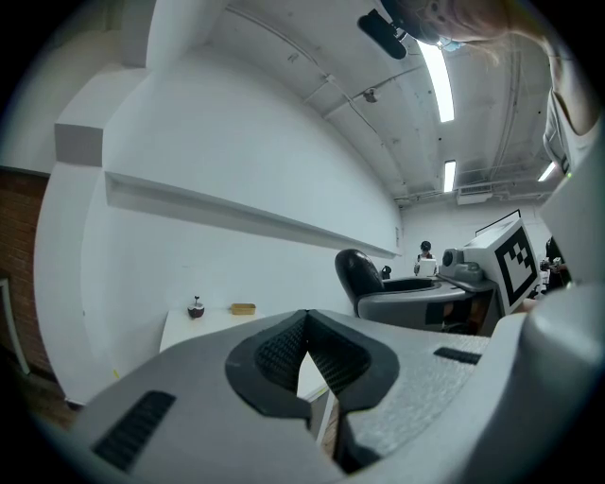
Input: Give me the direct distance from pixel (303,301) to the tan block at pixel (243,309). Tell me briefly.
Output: Straight-line distance, pixel (303,301) to the tan block at pixel (243,309): 0.70 m.
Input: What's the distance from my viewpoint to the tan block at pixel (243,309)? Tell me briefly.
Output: Along the camera's viewing axis, the tan block at pixel (243,309) is 0.89 m out.
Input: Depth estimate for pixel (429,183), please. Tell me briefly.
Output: The estimated depth of pixel (429,183) from the camera is 3.17 m.
